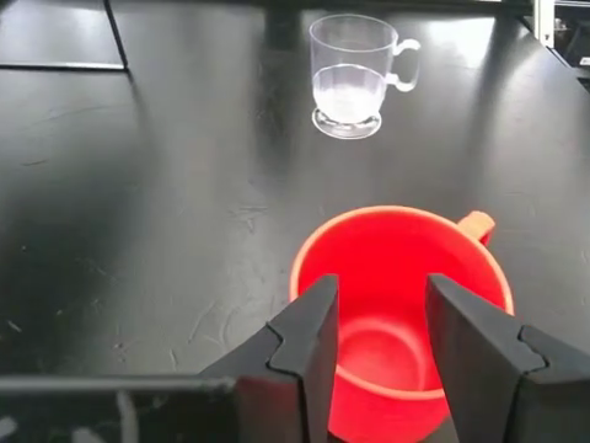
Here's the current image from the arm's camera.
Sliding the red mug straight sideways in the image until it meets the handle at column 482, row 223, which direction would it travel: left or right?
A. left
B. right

B

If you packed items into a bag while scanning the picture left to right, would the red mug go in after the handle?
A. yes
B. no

B

